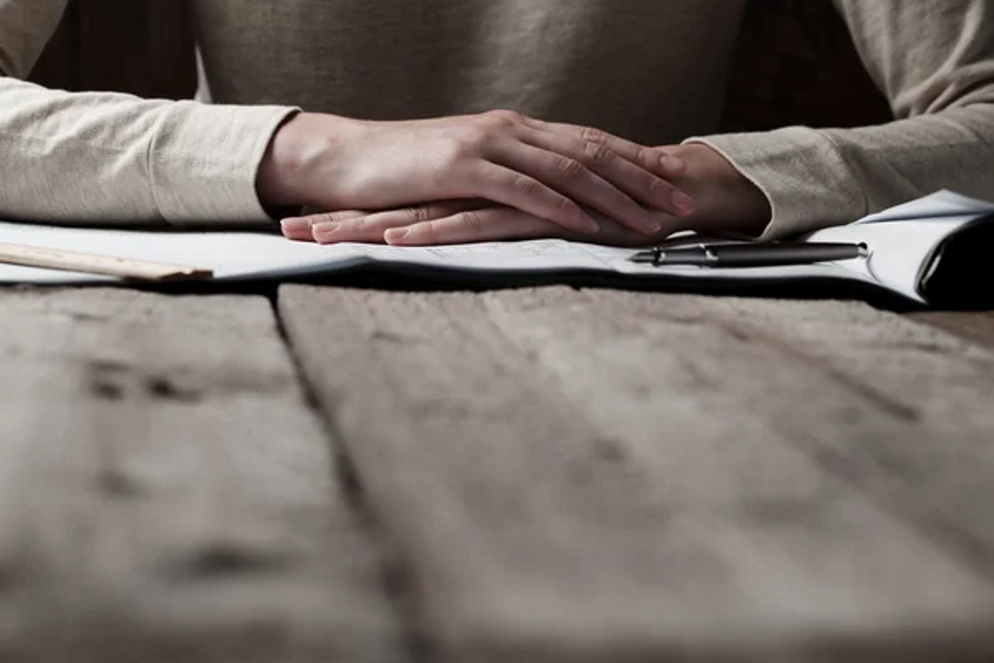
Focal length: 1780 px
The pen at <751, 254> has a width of 0.011 m.
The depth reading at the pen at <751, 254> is 0.857 m.
